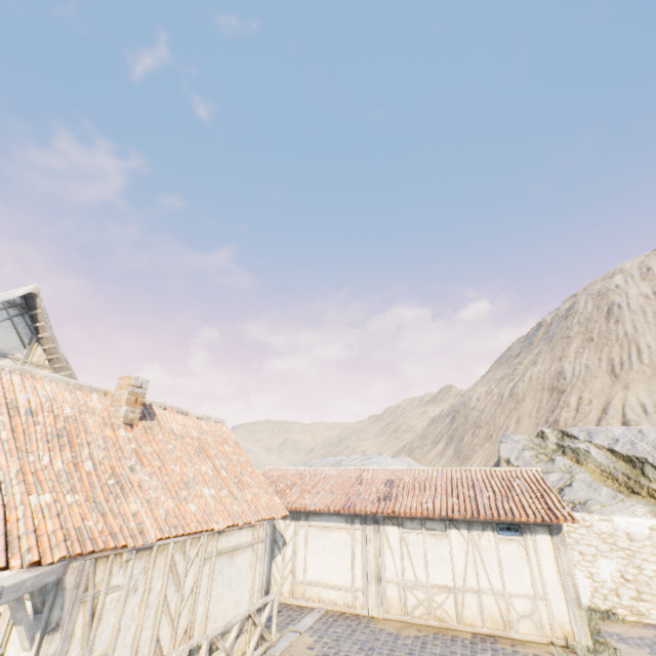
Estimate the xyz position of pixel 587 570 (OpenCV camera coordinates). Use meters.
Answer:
(9.12, 8.50, 11.51)

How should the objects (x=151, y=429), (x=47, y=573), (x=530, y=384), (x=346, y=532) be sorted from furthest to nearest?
(x=530, y=384), (x=346, y=532), (x=151, y=429), (x=47, y=573)

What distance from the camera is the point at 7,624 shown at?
4.58 m

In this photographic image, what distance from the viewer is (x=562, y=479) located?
1656 cm

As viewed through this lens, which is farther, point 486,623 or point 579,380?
point 579,380

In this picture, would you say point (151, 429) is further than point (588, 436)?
No

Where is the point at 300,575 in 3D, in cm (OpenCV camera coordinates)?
(-98, 891, 1181)

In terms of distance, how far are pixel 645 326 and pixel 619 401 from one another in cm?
1768

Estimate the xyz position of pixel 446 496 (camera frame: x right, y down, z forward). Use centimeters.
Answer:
(416, 592, 1152)

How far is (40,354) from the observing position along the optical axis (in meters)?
12.1

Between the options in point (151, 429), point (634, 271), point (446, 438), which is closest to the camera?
point (151, 429)

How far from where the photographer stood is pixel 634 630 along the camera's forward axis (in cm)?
991

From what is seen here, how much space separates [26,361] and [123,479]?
8.60m

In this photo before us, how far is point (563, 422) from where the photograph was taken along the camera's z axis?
3912 cm

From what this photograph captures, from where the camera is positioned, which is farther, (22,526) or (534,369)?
(534,369)

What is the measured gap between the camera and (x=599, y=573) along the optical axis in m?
11.4

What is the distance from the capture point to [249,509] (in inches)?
355

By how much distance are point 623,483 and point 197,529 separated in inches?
750

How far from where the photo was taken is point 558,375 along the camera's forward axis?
4922 cm

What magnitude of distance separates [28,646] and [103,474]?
8.13 ft

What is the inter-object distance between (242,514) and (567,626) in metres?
9.43

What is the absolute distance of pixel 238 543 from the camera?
8.24 meters

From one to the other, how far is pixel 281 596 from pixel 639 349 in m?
53.5
